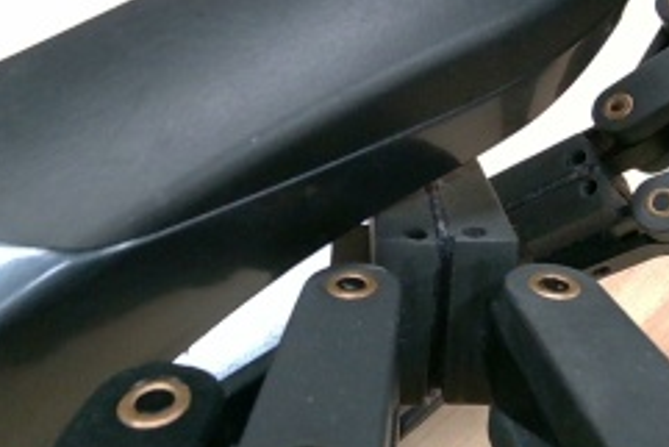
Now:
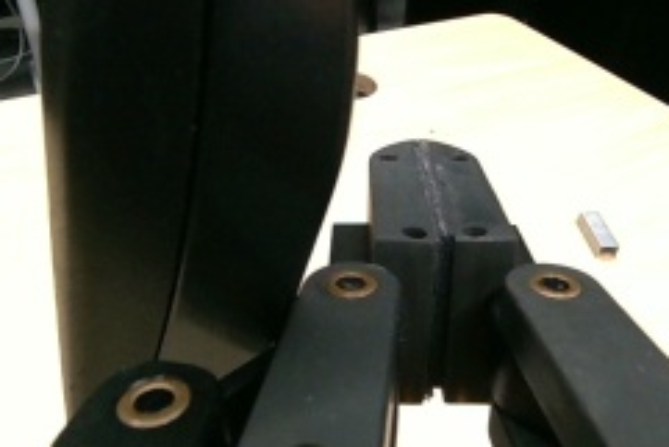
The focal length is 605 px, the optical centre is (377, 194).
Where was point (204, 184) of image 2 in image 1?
moved
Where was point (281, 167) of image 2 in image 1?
moved
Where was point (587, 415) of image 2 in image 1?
on the gripper
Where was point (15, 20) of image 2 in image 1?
out of view
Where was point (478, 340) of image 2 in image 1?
on the gripper
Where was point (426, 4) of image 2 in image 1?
out of view
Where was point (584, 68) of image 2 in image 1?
out of view
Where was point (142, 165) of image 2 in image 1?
moved
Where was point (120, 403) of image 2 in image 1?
on the gripper
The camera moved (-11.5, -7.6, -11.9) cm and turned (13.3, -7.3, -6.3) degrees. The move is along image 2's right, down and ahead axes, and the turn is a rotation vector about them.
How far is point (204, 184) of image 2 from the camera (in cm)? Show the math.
Same point in image 1: it moved, so can't triangulate
Depth: about 6.7 cm
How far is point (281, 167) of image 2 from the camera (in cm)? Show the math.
Same point in image 1: it moved, so can't triangulate
Depth: about 7.0 cm
